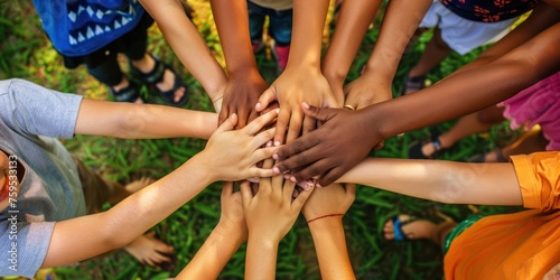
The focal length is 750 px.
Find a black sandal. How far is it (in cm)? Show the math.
Location: (159, 78)
Opposite edges: (130, 63), (186, 102)
Size in the image = √((186 - 130)² + (102 - 63)²) = 68 px
True size ≈ 19.0 cm
Depth = focal length × true size / size in the image = 750 × 19.0 / 68 = 209.6 cm
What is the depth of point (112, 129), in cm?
145.9
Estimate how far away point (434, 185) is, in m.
1.421
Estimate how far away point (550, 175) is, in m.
1.346
